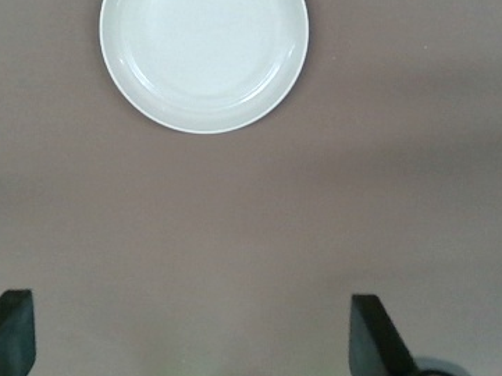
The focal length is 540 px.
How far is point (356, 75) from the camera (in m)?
0.55
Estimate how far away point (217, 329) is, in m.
0.63
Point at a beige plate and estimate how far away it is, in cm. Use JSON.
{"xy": [202, 28], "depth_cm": 52.9}
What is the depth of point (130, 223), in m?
0.59
